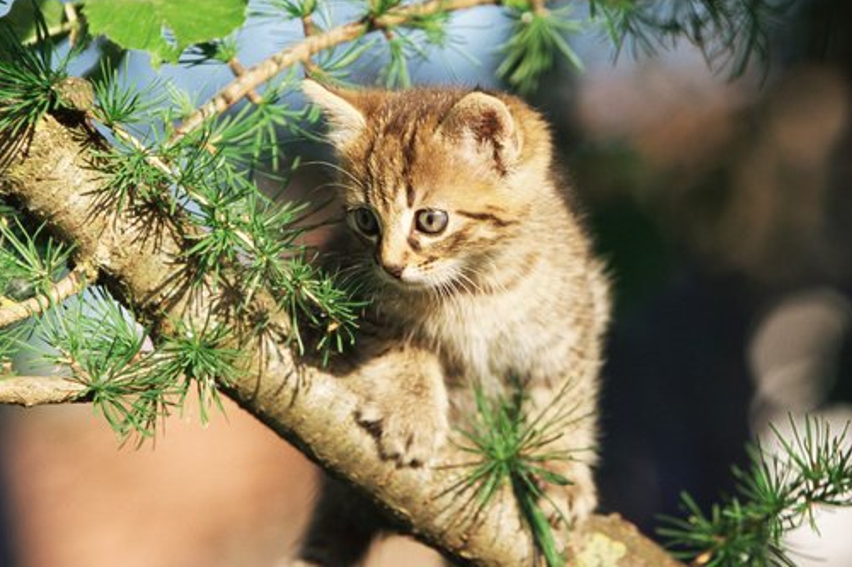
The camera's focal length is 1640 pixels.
The vector from the green leaf at column 166, row 17 to the twig at column 416, row 12 has a length of 11.6 cm.
Checking the green leaf at column 166, row 17 against the twig at column 416, row 12, the one with less depth is the green leaf.
Edge to edge, the kitten at column 459, row 285 spans 9.5 cm.
